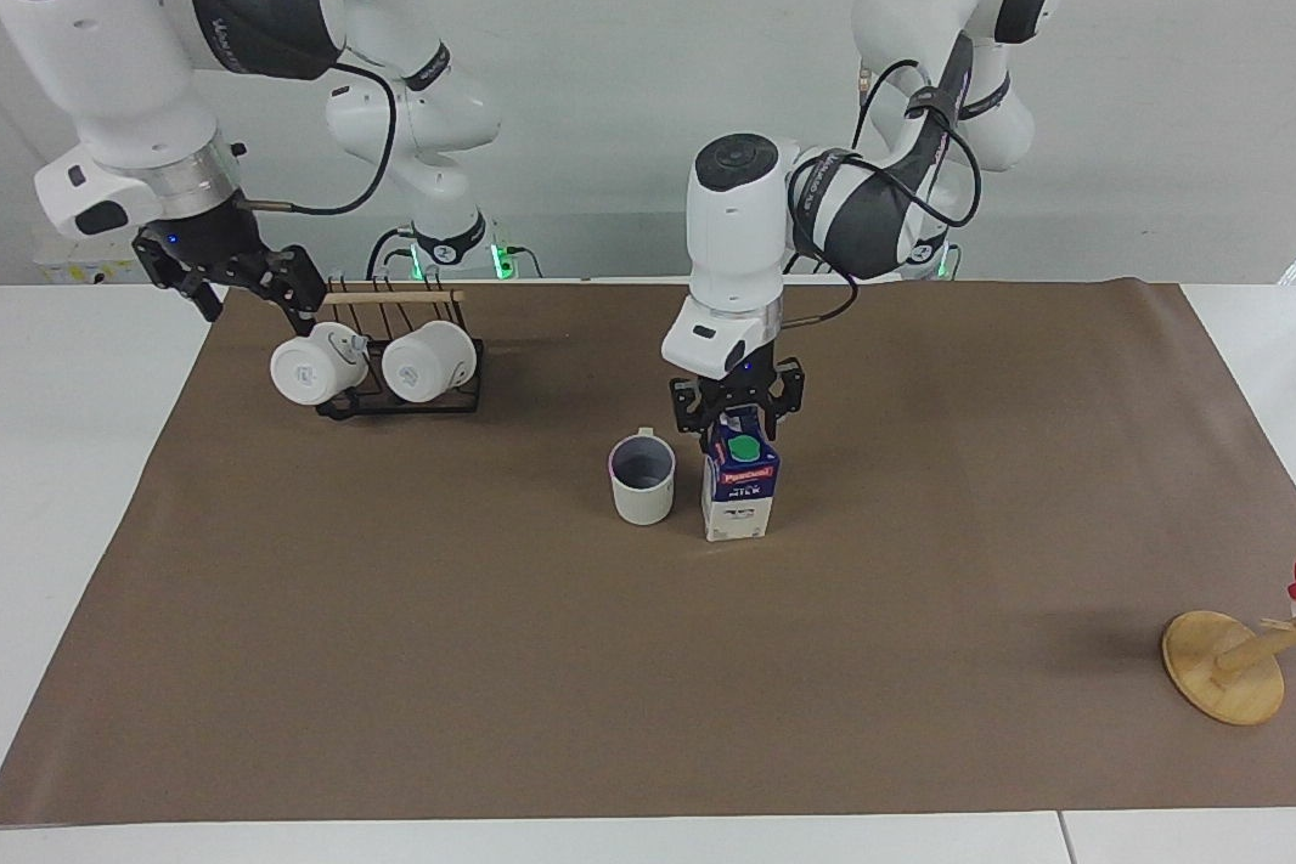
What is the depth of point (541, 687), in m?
0.858
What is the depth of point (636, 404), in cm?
110.1
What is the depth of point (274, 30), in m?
0.523
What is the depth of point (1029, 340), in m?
1.181
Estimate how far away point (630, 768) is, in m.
0.809
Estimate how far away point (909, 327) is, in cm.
119.4
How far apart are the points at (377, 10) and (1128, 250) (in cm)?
195.6
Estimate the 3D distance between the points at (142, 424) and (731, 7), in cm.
127.2
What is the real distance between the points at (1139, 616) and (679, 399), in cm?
64.3
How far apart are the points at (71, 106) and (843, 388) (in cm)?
91.4
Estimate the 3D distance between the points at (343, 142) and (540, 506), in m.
0.611
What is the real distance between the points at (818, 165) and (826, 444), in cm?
48.8
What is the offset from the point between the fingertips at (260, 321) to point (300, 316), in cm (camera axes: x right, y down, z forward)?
5.3, -0.1, -2.7
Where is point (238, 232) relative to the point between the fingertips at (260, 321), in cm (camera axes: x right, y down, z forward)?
5.1, -5.5, -12.0
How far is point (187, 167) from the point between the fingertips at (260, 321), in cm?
21.3
